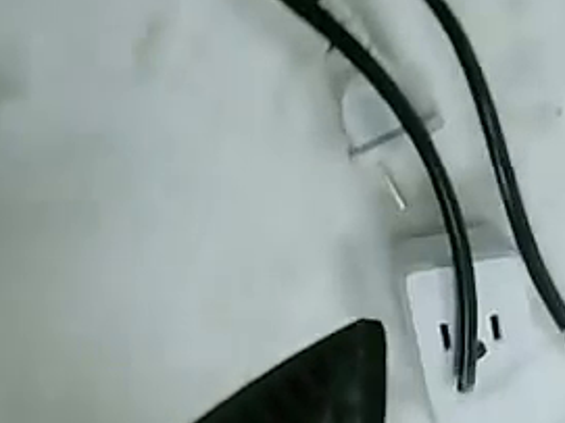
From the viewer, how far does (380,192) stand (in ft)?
0.752

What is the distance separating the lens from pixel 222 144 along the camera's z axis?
0.758ft

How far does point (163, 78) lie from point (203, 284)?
0.052m

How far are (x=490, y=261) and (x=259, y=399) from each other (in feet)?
0.353

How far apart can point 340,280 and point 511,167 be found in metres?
0.052

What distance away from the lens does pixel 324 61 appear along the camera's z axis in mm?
222

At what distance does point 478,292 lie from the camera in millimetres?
212

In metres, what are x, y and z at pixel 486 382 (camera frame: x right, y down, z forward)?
(0.053, 0.045, 0.241)

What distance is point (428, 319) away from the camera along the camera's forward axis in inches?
8.46

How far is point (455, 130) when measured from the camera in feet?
0.725

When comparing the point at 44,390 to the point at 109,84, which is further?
the point at 44,390

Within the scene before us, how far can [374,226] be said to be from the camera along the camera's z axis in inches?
9.14

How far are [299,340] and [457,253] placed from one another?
0.179 feet

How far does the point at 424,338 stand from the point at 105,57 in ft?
0.322

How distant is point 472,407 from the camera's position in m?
0.243

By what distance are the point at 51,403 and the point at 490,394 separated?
114 millimetres

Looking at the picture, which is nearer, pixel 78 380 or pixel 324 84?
pixel 324 84

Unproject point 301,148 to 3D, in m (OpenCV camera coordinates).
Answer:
(0.005, -0.015, 0.229)

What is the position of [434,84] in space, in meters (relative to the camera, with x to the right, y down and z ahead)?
(0.035, -0.030, 0.219)

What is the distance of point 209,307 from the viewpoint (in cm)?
24.4

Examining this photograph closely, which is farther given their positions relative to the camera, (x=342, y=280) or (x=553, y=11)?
(x=342, y=280)
